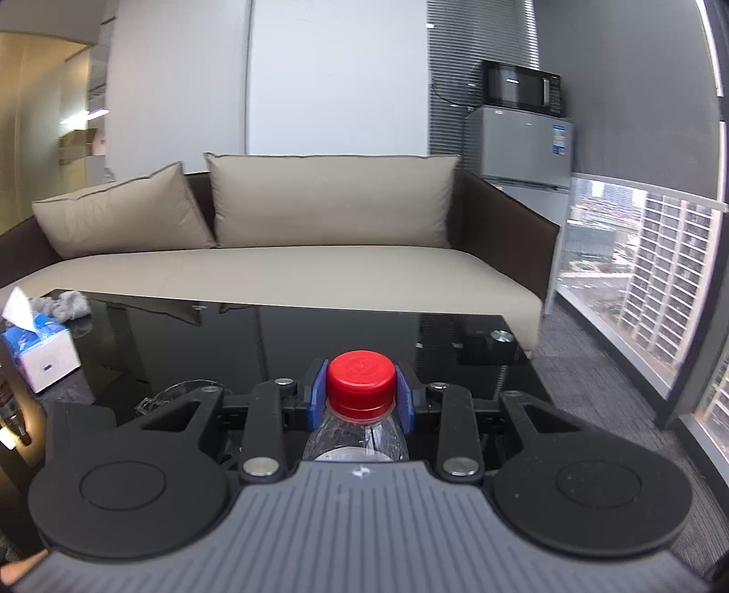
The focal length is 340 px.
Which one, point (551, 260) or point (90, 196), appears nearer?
point (551, 260)

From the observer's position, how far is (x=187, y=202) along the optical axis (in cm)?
122.8

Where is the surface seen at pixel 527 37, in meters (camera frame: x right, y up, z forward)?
(1.159, 1.735, 1.631)

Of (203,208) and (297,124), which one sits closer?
(203,208)

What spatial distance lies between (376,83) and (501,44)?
3.389 ft

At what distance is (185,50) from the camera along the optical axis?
1502 mm

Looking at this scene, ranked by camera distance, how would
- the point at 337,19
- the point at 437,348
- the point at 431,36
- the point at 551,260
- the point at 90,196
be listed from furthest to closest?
1. the point at 431,36
2. the point at 337,19
3. the point at 90,196
4. the point at 551,260
5. the point at 437,348

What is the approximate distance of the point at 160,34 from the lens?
1447mm

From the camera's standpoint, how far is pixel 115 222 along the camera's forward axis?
1.14m

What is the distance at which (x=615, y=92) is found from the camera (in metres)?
0.98

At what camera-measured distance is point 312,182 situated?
133.2cm

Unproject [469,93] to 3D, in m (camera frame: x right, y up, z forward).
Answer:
(0.702, 1.246, 1.817)

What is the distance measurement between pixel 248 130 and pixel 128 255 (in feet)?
3.19

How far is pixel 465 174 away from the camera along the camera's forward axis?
1.45 metres

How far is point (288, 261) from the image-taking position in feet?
3.47

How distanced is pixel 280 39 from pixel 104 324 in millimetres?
1728

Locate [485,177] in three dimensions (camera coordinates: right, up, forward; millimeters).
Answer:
(636, 568, 1566)

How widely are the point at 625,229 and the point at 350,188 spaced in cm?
128.2

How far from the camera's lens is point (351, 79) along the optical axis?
5.084ft

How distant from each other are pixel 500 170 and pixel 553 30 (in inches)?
42.60

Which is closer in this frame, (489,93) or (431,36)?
(489,93)

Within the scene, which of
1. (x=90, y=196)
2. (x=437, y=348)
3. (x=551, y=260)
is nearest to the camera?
(x=437, y=348)

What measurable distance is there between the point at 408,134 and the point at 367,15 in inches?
29.48
